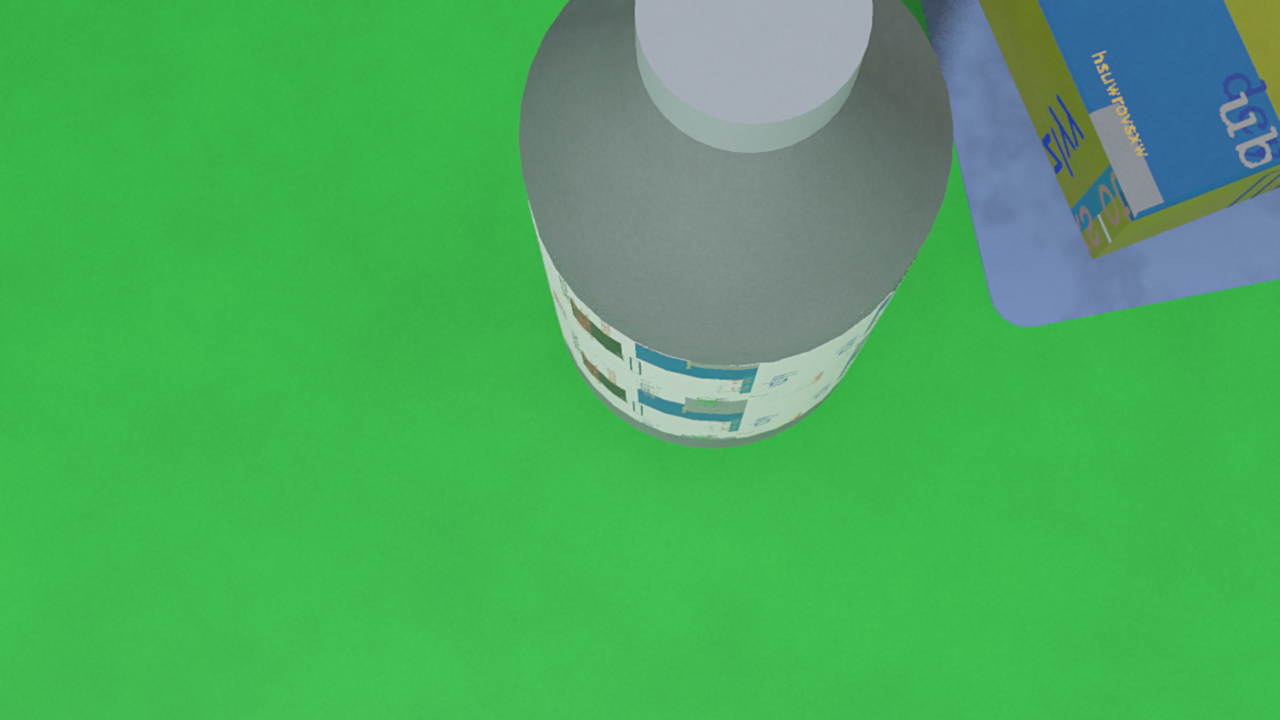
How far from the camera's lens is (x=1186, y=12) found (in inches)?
15.21

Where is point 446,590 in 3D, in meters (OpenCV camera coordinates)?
(-0.041, 0.049, 0.407)

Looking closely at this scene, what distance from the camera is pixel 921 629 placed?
0.405m

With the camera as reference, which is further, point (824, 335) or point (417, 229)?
point (417, 229)

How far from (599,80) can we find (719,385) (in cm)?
7.2

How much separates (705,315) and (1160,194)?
0.442ft

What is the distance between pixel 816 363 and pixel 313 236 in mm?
141

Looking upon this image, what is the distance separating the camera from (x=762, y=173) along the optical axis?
0.863ft

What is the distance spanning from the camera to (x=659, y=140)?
26.4cm

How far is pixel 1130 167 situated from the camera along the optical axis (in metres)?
0.381

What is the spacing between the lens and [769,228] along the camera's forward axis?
0.890 feet

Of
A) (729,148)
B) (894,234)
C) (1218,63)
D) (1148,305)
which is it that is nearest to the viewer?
(729,148)

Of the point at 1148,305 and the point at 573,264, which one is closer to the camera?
the point at 573,264

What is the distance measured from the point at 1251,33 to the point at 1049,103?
43 mm

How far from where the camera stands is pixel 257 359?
416mm

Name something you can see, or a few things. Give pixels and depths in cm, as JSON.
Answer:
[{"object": "bottle", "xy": [729, 198], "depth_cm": 26.7}]

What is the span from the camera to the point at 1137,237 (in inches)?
16.11

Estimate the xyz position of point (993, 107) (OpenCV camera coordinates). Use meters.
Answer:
(0.078, -0.055, 0.423)
